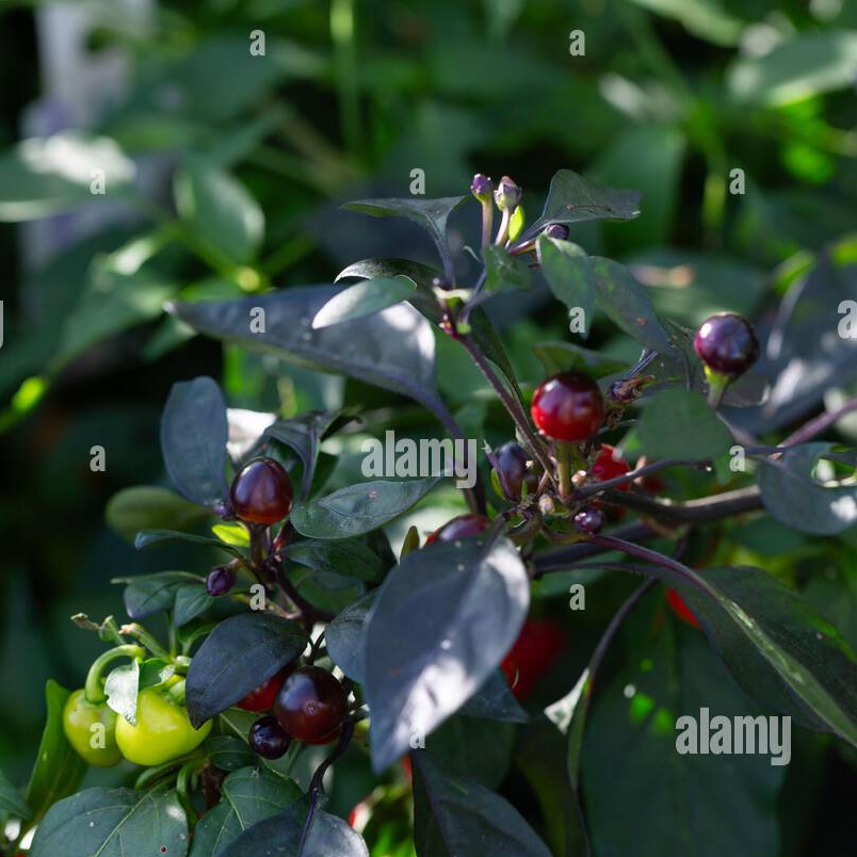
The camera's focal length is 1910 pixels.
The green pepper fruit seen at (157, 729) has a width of 2.1 cm.
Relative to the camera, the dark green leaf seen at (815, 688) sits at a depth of 39.1 cm.
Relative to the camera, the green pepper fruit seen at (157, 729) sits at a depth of 42.5 cm.
